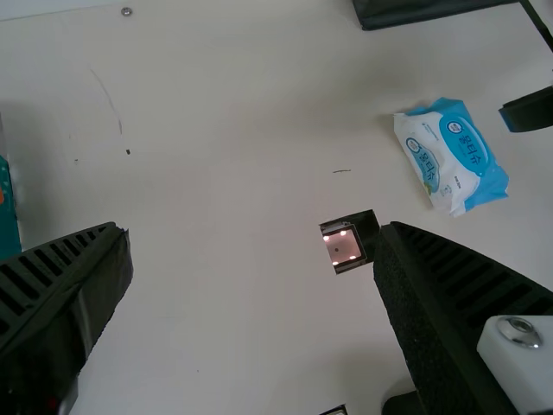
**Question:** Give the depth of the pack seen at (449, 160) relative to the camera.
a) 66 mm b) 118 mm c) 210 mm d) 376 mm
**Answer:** d)

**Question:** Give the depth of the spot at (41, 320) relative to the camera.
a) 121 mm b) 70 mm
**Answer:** b)

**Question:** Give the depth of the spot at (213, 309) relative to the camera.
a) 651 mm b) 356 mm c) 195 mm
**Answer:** b)

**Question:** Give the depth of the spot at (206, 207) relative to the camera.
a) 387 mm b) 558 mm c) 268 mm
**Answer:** a)

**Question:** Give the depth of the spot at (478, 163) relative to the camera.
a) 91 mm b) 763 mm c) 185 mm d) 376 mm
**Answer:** d)

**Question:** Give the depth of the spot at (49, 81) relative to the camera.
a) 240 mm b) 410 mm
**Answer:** b)

